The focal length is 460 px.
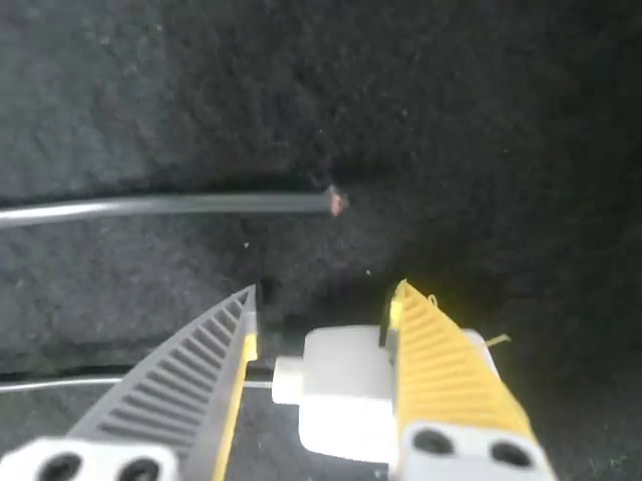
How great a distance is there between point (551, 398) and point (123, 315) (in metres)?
0.132

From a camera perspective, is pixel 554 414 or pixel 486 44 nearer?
pixel 486 44

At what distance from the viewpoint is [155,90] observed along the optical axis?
10.1 centimetres

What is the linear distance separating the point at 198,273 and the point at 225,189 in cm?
2.5

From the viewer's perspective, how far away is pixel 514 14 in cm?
9.7

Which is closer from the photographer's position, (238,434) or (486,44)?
(486,44)

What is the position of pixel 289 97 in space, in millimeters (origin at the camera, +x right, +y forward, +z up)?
(-4, 103, 31)

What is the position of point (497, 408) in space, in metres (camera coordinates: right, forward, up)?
(0.034, 0.083, -0.032)

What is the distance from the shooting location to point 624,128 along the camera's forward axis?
10.8 cm

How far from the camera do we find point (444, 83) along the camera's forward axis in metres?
0.103

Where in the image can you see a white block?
(346, 385)

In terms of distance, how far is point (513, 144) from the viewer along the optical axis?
0.359 ft

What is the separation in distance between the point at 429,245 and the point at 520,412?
48mm

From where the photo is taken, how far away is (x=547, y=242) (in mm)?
121

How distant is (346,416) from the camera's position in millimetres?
111

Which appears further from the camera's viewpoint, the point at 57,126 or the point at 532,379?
the point at 532,379

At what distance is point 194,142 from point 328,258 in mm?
45

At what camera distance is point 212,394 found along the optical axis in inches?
3.52
